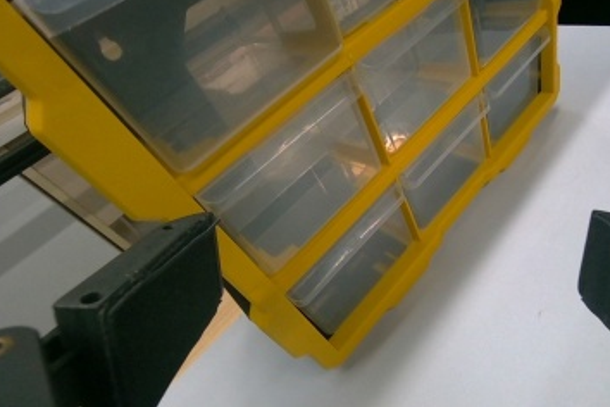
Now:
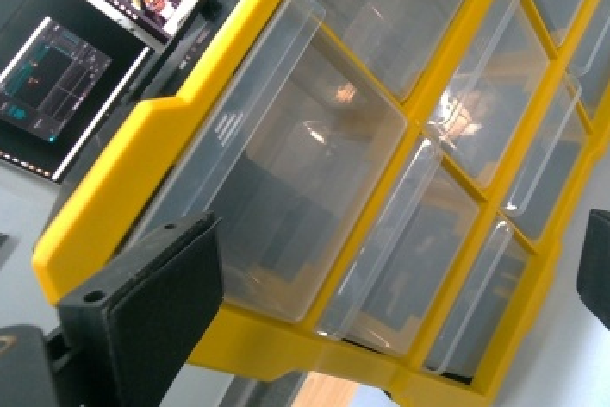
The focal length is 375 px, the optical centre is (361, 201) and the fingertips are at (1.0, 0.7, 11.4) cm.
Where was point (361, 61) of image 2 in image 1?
out of view
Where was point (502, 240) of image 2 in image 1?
[392, 203]
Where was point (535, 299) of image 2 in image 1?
[405, 280]
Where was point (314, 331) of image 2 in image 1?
[195, 195]
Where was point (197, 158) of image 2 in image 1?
out of view
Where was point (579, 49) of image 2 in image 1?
[496, 77]
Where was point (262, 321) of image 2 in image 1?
[150, 152]
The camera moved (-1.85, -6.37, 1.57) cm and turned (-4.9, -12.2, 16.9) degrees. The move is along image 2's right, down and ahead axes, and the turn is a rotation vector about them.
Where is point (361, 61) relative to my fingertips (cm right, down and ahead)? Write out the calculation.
Match in image 1: out of view, so can't triangulate
Estimated depth: about 17.4 cm
Right of the camera = (x - centre x) * depth / focal length = (361 - 361) * 17.4 / 375 = 0.0 cm
Down from the camera = (y - centre y) * depth / focal length = (61 - 201) * 17.4 / 375 = -6.5 cm
Offset = (right, down, depth) - fingertips = (0.0, -6.5, 17.4) - (1.0, 0.7, 11.4) = (-1.0, -7.2, 6.0) cm
Would the fingertips close on that exact spot? no
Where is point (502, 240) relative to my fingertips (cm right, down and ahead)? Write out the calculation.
Match in image 1: (392, 203)
Lens distortion: small
Corrected for the turn = (392, 203) rotated by (4.9, 12.2, -16.9) degrees = (469, 149)
Parallax in y = 149 - 240 = -91 px
Pixels from centre = 149 - 201 = -52 px
Depth = (focal length * move down - pixels from centre * move ahead) / parallax = (375 * (-6.37) - (-52) * 1.57) / (-91) = (-2388.75 - (-81.64)) / (-91) = -2307.11 / (-91) = 25.4 cm
Right of the camera = (x - centre x) * depth / focal length = (502 - 361) * 25.4 / 375 = 9.6 cm
Down from the camera = (y - centre y) * depth / focal length = (240 - 201) * 25.4 / 375 = 2.6 cm
Offset = (right, down, depth) - fingertips = (9.6, 2.6, 25.4) - (1.0, 0.7, 11.4) = (8.6, 1.9, 14.0) cm
Would the fingertips close on that exact spot? no
